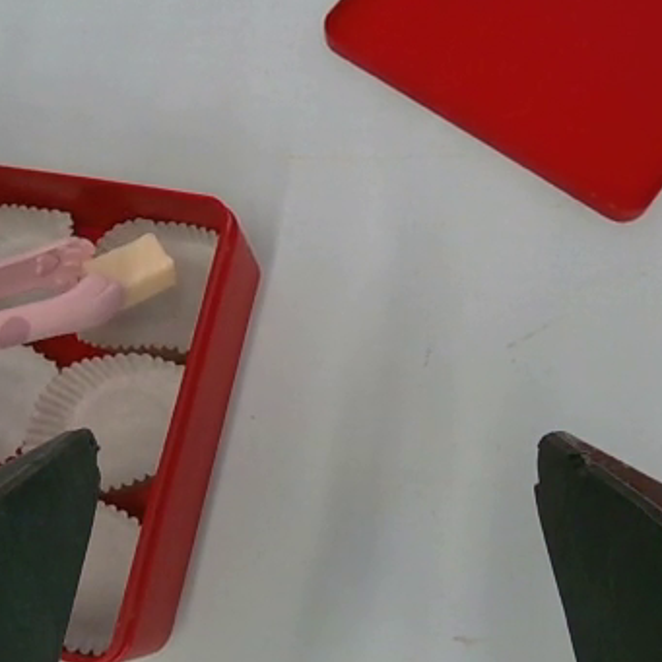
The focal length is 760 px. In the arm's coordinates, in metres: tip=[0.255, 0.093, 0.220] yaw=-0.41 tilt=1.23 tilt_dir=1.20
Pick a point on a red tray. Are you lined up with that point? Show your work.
Red tray: pixel (579, 26)
Spot straight below the gripper: (378, 546)
Offset right in the picture ≈ 0.116 m
Offset up in the picture ≈ 0.264 m
Picture right, in the arm's axes = (cos(yaw), sin(yaw)) = (cos(-0.41), sin(-0.41)) = (0.917, -0.399)
Picture up, in the arm's axes = (-sin(yaw), cos(yaw)) = (0.399, 0.917)
Move = offset right · picture right + offset up · picture up = 0.116 · (0.917, -0.399) + 0.264 · (0.399, 0.917) = (0.212, 0.196) m
Target = tip + move = (0.255, 0.093) + (0.212, 0.196) = (0.467, 0.289) m
Length of the move = √(0.212² + 0.196²) = 0.289 m
Lined up (within 0.02 m)? 0.289 ≥ 0.02, so no
